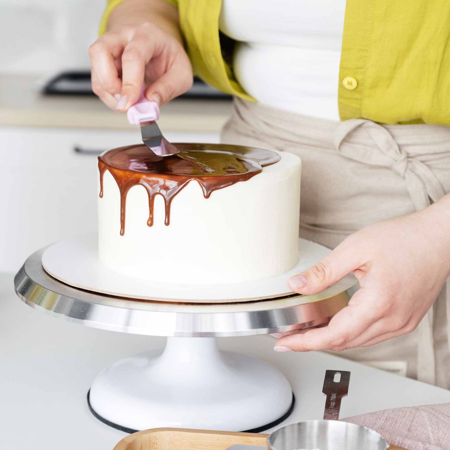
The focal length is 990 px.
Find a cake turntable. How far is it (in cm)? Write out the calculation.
Location: (187, 352)
Endpoints: (17, 293), (327, 320)
Apparent size = sqrt((327 - 17)**2 + (320 - 293)**2) = 311 px
Physical size ~ 27.4 cm
Distance from the camera = focal length * physical size / apparent size = 990 * 27.4 / 311 = 87.2 cm
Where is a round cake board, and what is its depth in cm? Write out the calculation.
Location: (111, 282)
Endpoints: (44, 267), (325, 255)
Apparent size = sqrt((325 - 44)**2 + (267 - 255)**2) = 281 px
Physical size ~ 24.7 cm
Distance from the camera = focal length * physical size / apparent size = 990 * 24.7 / 281 = 87.0 cm
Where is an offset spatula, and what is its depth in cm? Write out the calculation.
Location: (149, 126)
Endpoints: (137, 101), (166, 155)
Apparent size = sqrt((166 - 137)**2 + (155 - 101)**2) = 61 px
Physical size ~ 5.8 cm
Distance from the camera = focal length * physical size / apparent size = 990 * 5.8 / 61 = 94.1 cm
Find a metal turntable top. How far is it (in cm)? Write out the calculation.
Location: (176, 313)
Endpoints: (17, 294), (338, 310)
Apparent size = sqrt((338 - 17)**2 + (310 - 294)**2) = 321 px
Physical size ~ 26.6 cm
Distance from the camera = focal length * physical size / apparent size = 990 * 26.6 / 321 = 82.0 cm
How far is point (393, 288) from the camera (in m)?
0.836
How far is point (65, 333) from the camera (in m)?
1.052
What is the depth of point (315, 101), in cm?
104.2
